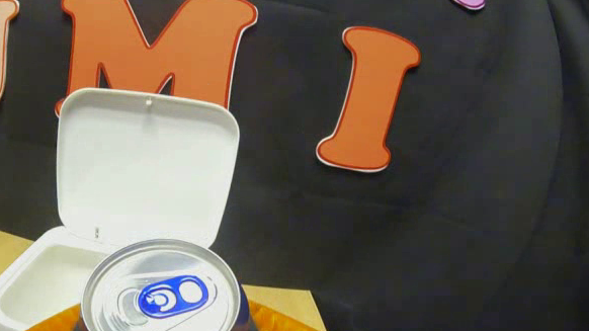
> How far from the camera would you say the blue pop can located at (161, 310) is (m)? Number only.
0.106
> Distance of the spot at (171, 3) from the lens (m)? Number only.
0.429
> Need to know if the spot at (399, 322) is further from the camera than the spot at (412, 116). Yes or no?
yes
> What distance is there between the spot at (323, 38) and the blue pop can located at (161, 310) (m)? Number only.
0.506
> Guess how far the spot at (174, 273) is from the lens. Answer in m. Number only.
0.118
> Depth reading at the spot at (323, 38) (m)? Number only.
0.503
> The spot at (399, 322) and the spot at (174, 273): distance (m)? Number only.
0.867
